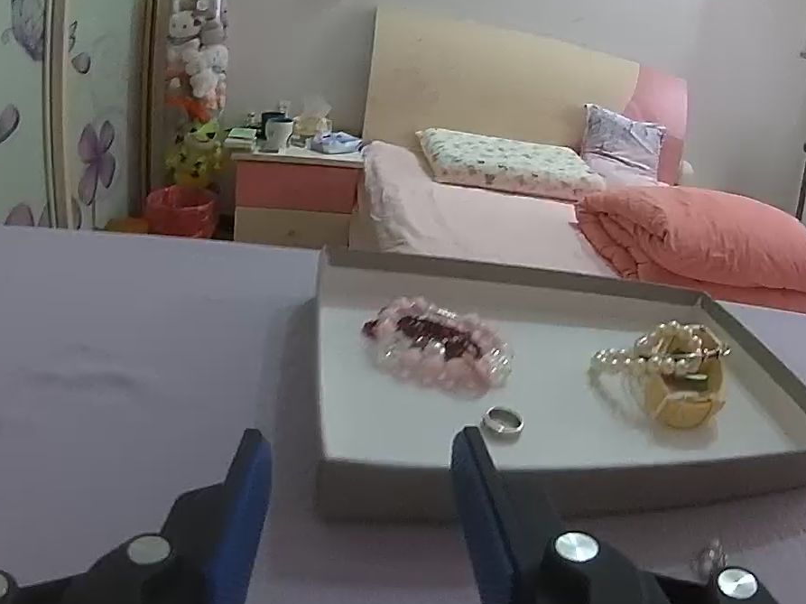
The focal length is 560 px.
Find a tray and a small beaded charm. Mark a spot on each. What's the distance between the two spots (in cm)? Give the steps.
Tray: pixel (588, 447), depth: about 27.2 cm
Small beaded charm: pixel (432, 345), depth: about 32.1 cm
Offset across the image: about 9.5 cm
Depth offset = 32.1 - 27.2 = 4.9 cm
Total distance = sqrt(offset across the image^2 + depth offset^2) = sqrt(9.5^2 + 4.9^2) = 10.7 cm
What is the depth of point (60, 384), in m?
0.262
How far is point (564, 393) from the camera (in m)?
0.315
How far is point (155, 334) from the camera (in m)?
0.319
